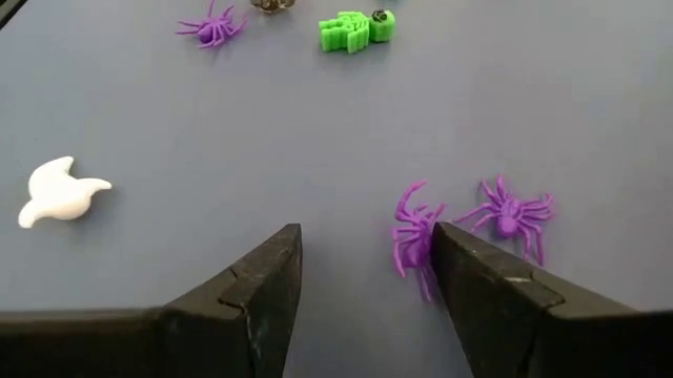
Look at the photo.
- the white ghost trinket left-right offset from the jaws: Left by 4.1 in
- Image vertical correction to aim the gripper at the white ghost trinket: Up
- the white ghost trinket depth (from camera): 4.5 in
